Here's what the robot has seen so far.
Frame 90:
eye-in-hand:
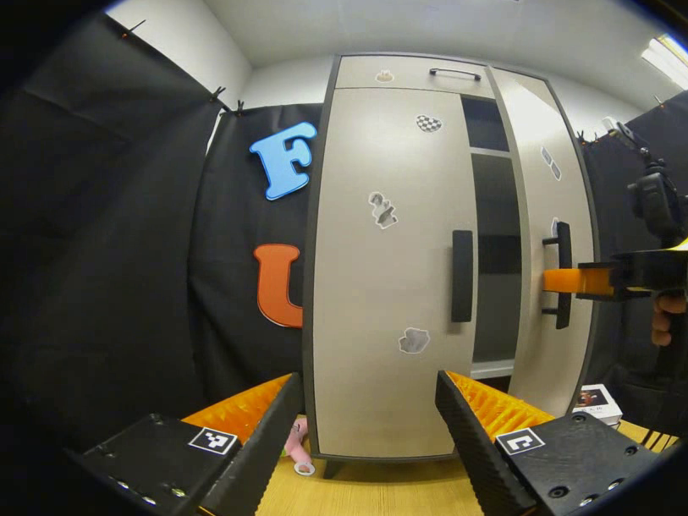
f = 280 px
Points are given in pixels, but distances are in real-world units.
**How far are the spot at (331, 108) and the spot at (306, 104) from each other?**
26 inches

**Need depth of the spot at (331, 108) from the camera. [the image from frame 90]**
16 inches

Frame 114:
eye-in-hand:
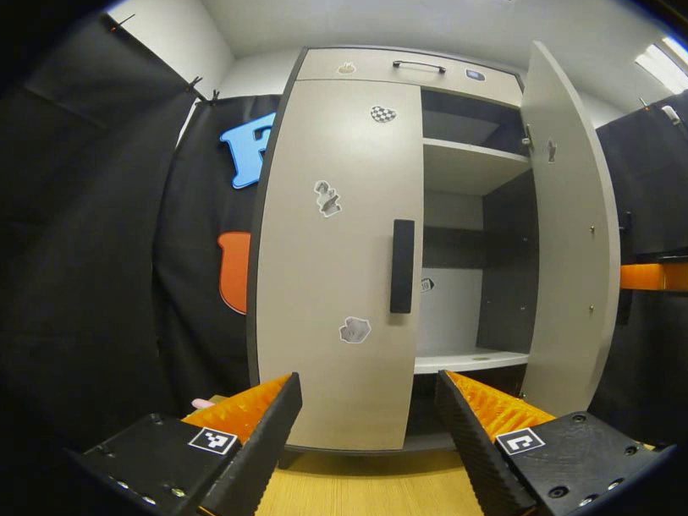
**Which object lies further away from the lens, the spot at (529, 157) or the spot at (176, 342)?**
the spot at (176, 342)

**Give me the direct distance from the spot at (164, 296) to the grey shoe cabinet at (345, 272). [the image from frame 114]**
29 inches

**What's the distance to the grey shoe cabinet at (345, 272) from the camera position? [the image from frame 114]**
15 inches

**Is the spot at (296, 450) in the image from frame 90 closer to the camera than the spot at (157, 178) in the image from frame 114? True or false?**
true

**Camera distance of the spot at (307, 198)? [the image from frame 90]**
35 inches

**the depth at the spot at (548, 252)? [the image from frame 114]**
14 inches

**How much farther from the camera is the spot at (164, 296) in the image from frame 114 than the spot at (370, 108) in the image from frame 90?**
14 inches

